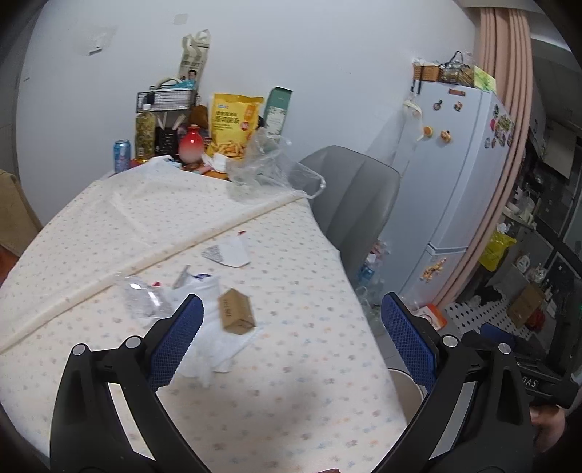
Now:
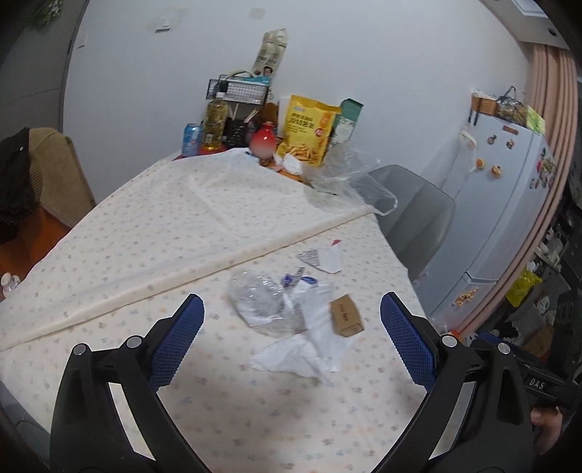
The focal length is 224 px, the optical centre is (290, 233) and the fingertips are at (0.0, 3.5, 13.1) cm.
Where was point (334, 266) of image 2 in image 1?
[238, 259]
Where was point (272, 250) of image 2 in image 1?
[176, 252]
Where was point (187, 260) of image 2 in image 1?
[100, 272]
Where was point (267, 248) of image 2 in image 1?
[169, 250]
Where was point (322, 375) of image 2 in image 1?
[204, 376]
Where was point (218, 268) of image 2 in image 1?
[124, 276]
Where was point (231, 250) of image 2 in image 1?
[136, 257]
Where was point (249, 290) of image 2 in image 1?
[130, 293]
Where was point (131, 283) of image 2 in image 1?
[56, 299]
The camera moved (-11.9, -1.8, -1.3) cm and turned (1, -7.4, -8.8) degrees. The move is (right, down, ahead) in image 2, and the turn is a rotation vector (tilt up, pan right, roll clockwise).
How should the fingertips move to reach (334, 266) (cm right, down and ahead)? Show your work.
Match in image 1: (238, 259)
Lens distortion: small
Without the rotation = (238, 259) rotated by (-1, 7.4, 8.8) degrees = (264, 256)
Disparity in x = 264 - 334 = -70 px
Pixels from centre = 264 - 290 = -26 px
Depth = (focal length × move right - pixels from centre × move ahead) / disparity = (224 × (-11.9) - (-26) × (-1.3)) / (-70) = (-2665.6 - 33.8) / (-70) = -2699.4 / (-70) = 38.6 cm
Right of the camera ≈ 7.7 cm
Down from the camera ≈ 5.8 cm
Offset = (right, down, depth) - fingertips = (7.7, 5.8, 38.6) - (0.0, 3.5, 13.1) = (7.7, 2.3, 25.5) cm
If I closed now, would that point be between the fingertips? no
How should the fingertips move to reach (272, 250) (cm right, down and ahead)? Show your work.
Match in image 1: (176, 252)
Lens distortion: too large to triangulate
Depth ≈ 38.3 cm
Right of the camera ≈ -3.2 cm
Down from the camera ≈ 3.0 cm
Offset = (right, down, depth) - fingertips = (-3.2, 3.0, 38.3) - (0.0, 3.5, 13.1) = (-3.2, -0.5, 25.2) cm
If I closed now, would that point be between the fingertips? no
